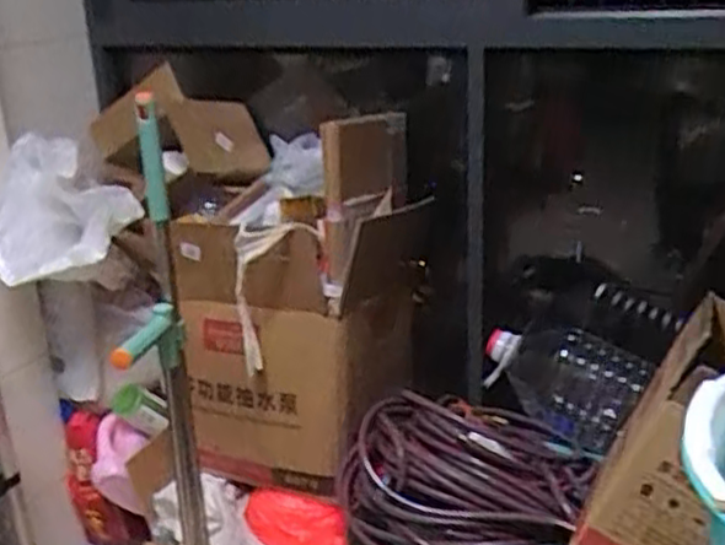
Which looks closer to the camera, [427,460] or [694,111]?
[427,460]

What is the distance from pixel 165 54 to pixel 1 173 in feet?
1.34

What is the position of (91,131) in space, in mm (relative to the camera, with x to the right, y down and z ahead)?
(-583, -303, 1815)

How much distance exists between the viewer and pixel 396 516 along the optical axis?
4.587ft

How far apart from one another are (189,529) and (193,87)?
845 mm

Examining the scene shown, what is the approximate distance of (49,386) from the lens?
1684mm

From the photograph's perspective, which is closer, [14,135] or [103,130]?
[14,135]

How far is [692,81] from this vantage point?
2.41 m

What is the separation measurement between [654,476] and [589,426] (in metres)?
0.51

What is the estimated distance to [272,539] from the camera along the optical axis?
1.57 m

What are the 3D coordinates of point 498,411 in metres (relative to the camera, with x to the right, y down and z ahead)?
(0.257, 0.264, 1.612)

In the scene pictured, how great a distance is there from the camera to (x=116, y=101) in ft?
5.86

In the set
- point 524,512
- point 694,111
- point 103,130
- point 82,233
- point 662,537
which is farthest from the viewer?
point 694,111

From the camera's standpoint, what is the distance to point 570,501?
143.5cm

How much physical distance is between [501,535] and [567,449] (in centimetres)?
27.5

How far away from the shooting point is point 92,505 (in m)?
1.74

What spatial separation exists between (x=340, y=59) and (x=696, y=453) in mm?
1596

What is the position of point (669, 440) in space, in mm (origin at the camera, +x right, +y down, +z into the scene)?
(398, 218, 1114)

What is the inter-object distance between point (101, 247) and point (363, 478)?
60.9cm

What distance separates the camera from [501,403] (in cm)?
163.7

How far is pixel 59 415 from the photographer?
168.8 cm

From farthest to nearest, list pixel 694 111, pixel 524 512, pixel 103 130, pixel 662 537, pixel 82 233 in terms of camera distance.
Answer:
pixel 694 111, pixel 103 130, pixel 82 233, pixel 524 512, pixel 662 537

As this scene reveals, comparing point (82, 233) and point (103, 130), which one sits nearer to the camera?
point (82, 233)
